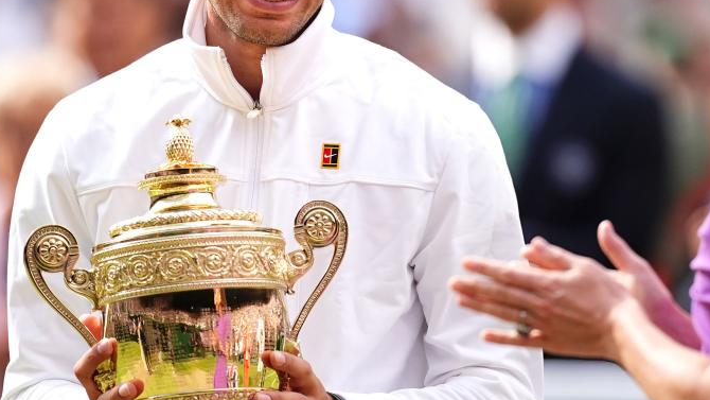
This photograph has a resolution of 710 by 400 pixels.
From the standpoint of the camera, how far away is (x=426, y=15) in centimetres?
2227

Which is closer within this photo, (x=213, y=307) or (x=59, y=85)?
(x=213, y=307)

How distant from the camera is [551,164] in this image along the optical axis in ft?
47.9

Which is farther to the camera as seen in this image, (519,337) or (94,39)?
(94,39)

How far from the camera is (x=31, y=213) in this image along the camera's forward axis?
24.7ft

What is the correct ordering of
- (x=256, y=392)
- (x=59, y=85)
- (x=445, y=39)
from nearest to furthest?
1. (x=256, y=392)
2. (x=59, y=85)
3. (x=445, y=39)

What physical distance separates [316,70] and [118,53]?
23.9ft

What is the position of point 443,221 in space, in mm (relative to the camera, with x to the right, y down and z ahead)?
(152, 36, 7475)

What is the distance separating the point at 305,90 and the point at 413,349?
19.1 inches

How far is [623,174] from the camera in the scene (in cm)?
1457

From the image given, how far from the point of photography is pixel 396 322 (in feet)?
24.4

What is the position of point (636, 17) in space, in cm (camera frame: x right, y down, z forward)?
(142, -92, 2197)

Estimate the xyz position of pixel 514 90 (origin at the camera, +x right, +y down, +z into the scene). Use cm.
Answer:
(56, -39, 1534)

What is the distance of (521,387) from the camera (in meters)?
7.48

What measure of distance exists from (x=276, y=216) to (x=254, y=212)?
14.2 inches

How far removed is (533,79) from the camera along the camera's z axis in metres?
15.3

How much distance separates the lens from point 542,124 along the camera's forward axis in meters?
14.8

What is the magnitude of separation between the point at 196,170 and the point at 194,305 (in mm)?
286

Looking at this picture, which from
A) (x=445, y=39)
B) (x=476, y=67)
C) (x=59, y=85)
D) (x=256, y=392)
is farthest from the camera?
(x=445, y=39)

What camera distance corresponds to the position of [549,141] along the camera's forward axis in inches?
579

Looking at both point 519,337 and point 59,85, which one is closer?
point 519,337

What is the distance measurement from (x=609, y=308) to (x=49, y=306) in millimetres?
1012

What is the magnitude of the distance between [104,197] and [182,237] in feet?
2.37
